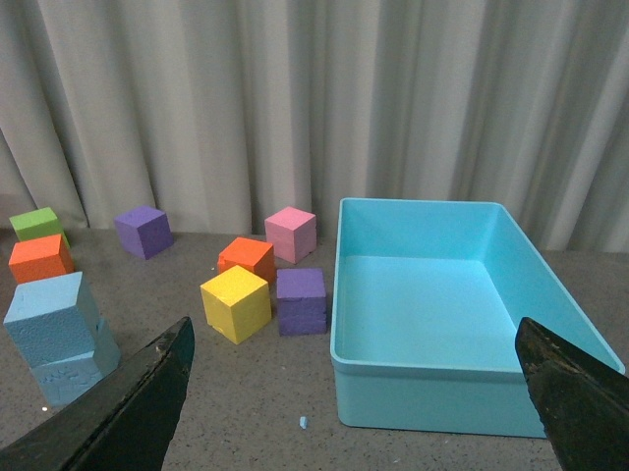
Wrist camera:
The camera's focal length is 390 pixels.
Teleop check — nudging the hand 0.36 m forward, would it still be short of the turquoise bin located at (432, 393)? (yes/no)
No.

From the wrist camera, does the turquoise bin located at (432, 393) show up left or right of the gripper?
From what I can see, right.

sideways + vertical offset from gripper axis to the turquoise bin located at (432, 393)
Shift 0.093 m to the right and 0.212 m down.

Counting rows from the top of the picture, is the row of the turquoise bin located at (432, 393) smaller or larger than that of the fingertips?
The row number is larger for the turquoise bin located at (432, 393).

